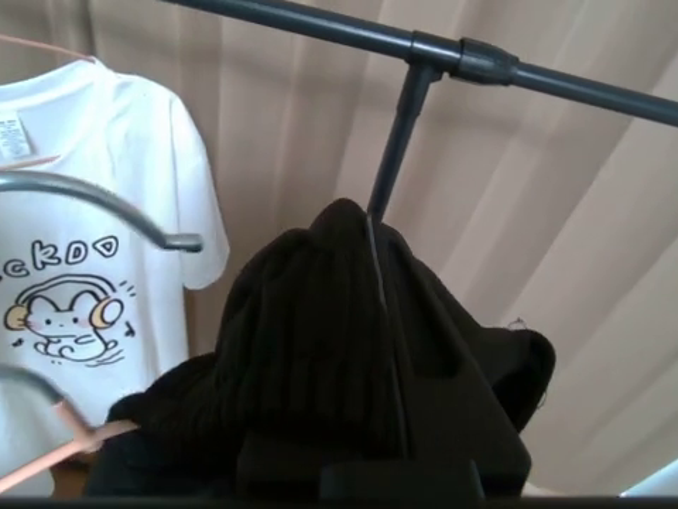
The surface at (458, 201) and the surface at (24, 395) sit about 30.0 inches from each other.
The distance from the surface at (572, 429) to the surface at (516, 61) is 41.5 inches.
By my estimate, the surface at (24, 395) is 27.0 inches from the camera.
Between the surface at (625, 484) and the surface at (175, 61), the distance is 59.3 inches.
